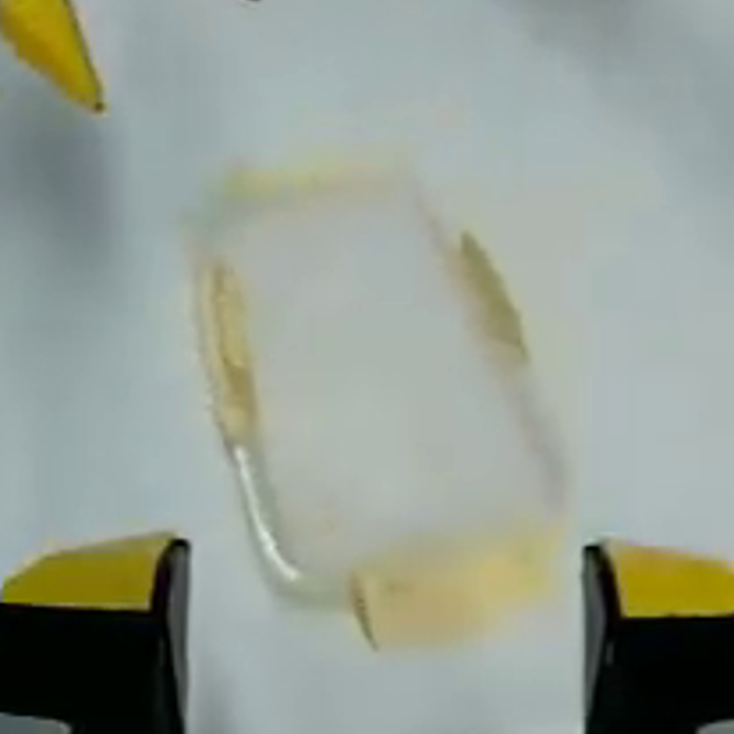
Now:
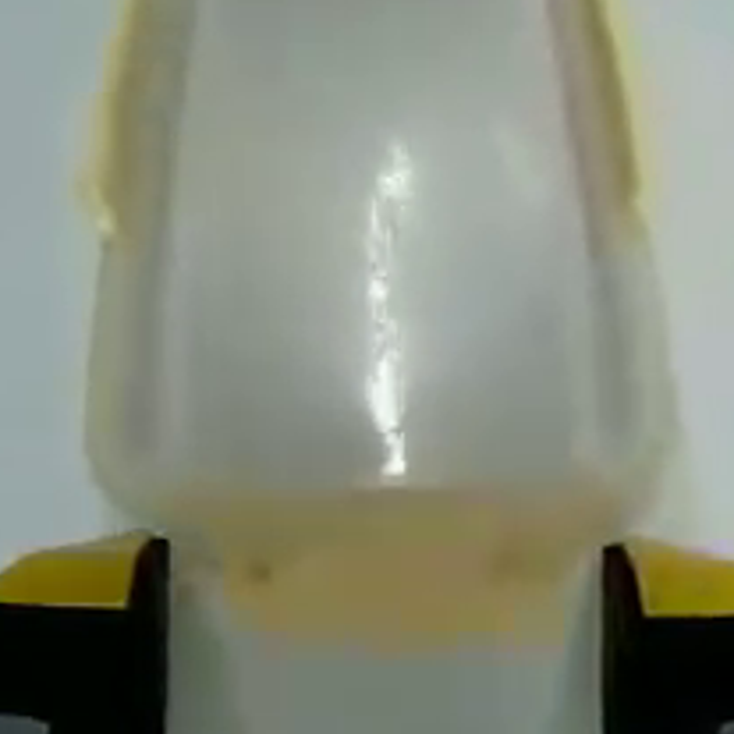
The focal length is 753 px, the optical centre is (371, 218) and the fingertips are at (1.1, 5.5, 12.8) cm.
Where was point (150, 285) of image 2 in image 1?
[260, 468]
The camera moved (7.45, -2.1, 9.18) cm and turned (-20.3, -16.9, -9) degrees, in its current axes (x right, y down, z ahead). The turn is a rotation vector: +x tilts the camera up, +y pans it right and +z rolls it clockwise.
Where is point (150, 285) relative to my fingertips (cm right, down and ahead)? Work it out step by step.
Same point in image 1: (260, 468)
Lens distortion: small
With the camera's turn undone = (260, 468) rotated by (20.3, 16.9, 9) degrees = (470, 189)
Parallax in x = 470 − 150 = 320 px
Pixels from centre = 470 − 371 = 99 px
Depth = (focal length × move right − pixels from centre × move ahead) / parallax = (753 × 7.45 − 99 × 9.18) / 320 = (5609.85 − 908.82) / 320 = 4701.03 / 320 = 14.7 cm
Right of the camera ≈ -4.5 cm
Down from the camera ≈ 1.3 cm
From the fingertips = (right, down, depth) − fingertips = (-4.5, 1.3, 14.7) − (1.1, 5.5, 12.8) = (-5.6, -4.2, 1.9) cm
Would the fingertips close on that exact spot? no
